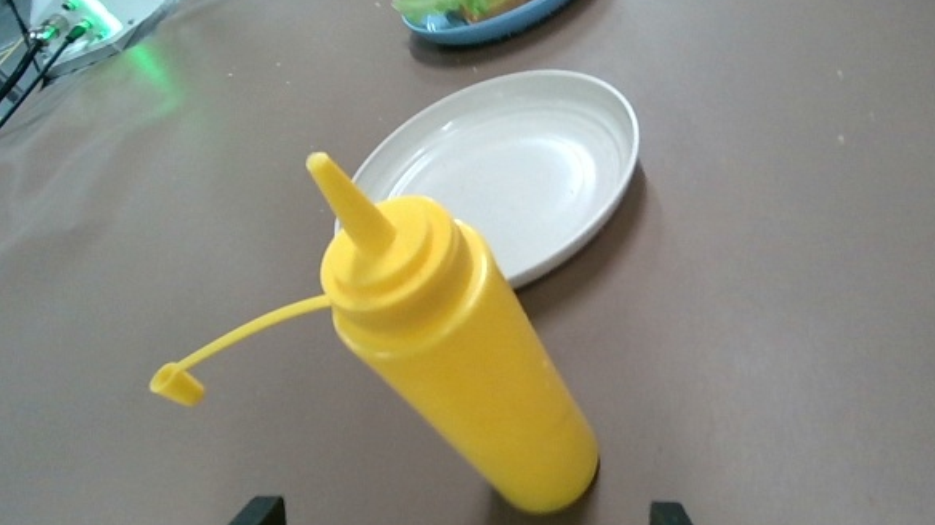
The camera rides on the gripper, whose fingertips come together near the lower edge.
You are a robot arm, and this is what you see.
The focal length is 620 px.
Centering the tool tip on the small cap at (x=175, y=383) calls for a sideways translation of 8.7 centimeters left.
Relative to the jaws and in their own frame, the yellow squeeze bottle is 1.1 centimeters left, 5.8 centimeters up and 0.8 centimeters back.
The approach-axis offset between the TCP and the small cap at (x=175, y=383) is 1.8 centimeters.
